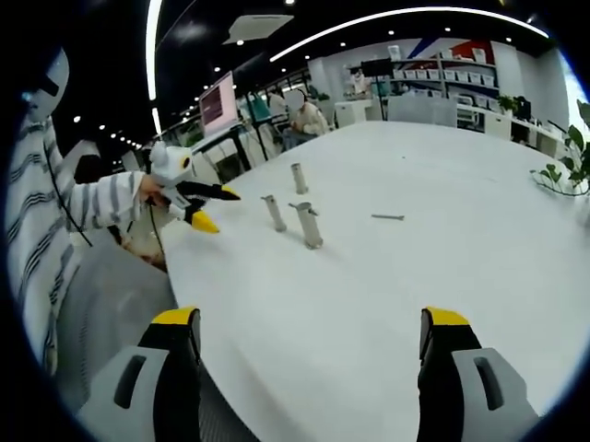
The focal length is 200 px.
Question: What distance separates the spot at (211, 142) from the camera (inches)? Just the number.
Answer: 24.1

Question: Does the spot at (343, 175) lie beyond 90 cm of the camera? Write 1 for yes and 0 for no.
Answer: 0

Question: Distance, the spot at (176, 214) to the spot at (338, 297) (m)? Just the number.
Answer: 0.273

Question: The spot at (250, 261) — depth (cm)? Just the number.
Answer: 28.4

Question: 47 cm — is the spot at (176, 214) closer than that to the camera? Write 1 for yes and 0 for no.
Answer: 1

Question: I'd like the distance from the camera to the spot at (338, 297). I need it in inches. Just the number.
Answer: 7.8

